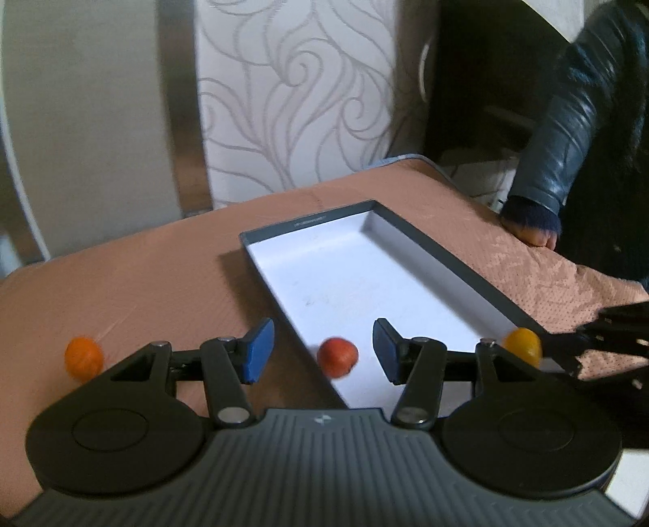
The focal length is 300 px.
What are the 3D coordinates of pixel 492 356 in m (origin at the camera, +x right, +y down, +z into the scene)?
(0.055, 0.033, 0.084)

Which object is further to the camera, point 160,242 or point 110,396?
point 160,242

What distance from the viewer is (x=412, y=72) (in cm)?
59.2

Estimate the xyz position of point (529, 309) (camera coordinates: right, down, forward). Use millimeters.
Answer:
(227, 61, 277)

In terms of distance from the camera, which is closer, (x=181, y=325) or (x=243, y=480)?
(x=243, y=480)

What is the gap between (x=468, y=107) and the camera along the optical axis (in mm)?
588

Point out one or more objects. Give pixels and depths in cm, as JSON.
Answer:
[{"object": "orange fruit", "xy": [82, 358], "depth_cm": 18.2}]

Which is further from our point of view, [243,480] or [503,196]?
[503,196]

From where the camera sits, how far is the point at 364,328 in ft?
0.853

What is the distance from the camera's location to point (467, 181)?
88.8 centimetres

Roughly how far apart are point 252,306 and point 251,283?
0.032 meters

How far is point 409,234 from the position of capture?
0.331 meters

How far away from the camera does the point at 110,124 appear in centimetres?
33.6

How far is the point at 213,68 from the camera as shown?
413 mm

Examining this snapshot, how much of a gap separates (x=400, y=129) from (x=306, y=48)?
271 mm

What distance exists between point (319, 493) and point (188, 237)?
1.268 feet

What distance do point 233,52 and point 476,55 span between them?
20.05 inches

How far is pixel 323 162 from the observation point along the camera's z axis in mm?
625
